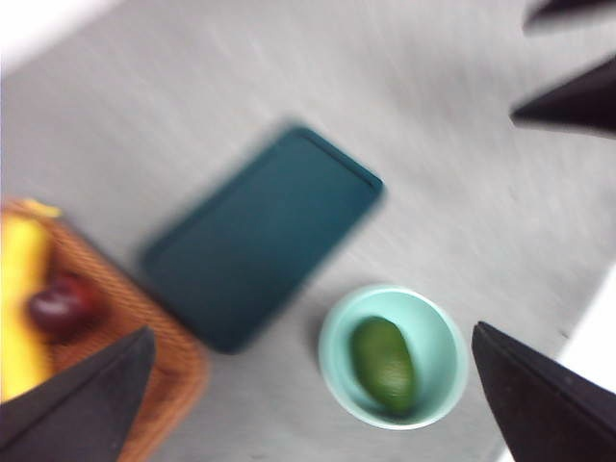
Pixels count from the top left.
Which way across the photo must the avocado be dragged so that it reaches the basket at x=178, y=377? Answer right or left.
left
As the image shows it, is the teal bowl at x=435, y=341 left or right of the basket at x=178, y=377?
right
